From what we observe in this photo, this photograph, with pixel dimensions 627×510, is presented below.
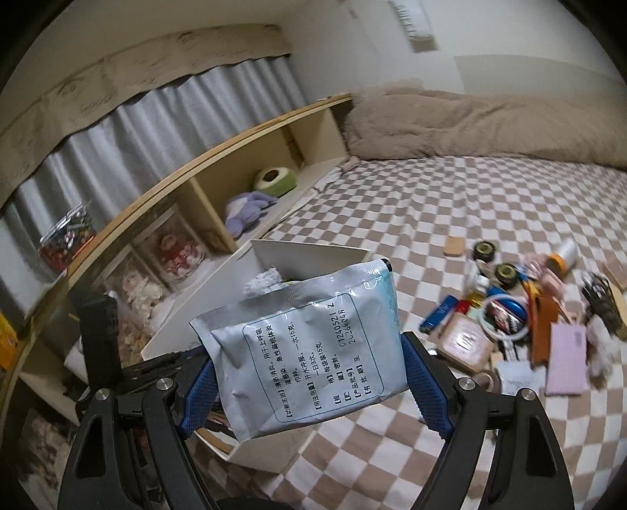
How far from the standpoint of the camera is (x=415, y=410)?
0.782 feet

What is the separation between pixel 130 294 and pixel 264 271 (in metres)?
0.38

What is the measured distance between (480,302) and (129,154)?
1.05 m

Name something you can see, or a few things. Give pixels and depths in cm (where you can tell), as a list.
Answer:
- silver-blue sachet [306,345]: 9.6 cm
- box [196,310]

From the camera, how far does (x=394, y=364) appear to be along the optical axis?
3.79 inches

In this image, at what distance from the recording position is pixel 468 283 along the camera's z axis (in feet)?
1.03

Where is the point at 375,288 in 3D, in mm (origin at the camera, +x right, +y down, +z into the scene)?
(26, 8, 102)

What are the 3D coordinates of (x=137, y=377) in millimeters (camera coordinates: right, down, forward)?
(-162, 97, 160)

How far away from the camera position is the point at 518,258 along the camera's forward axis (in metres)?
0.33

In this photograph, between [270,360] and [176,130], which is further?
[176,130]

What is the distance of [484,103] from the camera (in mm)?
604

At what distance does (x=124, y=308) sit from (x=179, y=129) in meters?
0.74

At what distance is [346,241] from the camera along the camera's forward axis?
572mm

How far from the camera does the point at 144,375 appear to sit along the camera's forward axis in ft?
0.55

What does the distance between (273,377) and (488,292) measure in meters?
0.35

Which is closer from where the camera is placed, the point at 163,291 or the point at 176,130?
the point at 163,291

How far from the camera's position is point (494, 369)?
21.3 centimetres

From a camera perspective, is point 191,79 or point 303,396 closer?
point 303,396
